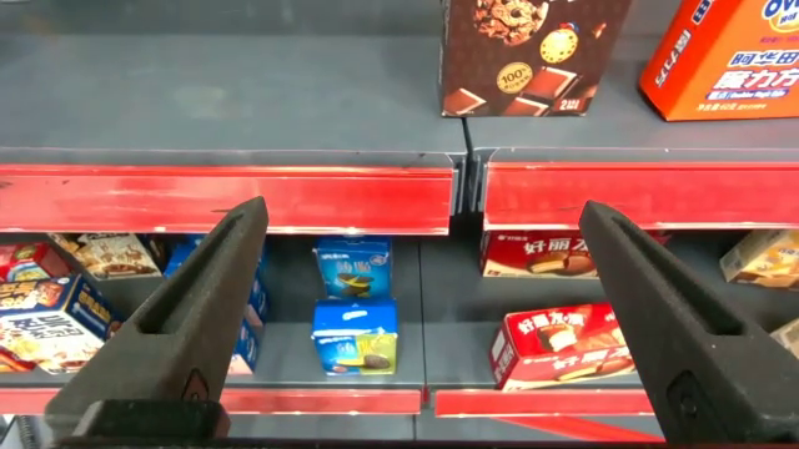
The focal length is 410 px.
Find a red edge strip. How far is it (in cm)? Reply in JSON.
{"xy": [23, 400], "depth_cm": 54.9}
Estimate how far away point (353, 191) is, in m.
0.239
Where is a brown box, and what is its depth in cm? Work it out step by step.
Pixel: (526, 48)
Edges: (441, 57), (608, 57)
Size in the image = 608 - 441 = 167 px
Physical size ~ 9.1 cm
Distance from the camera = focal length * physical size / size in the image = 410 * 9.1 / 167 = 22.3 cm
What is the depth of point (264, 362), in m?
0.591
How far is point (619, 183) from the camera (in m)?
0.235
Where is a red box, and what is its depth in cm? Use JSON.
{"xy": [558, 344], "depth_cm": 48.8}
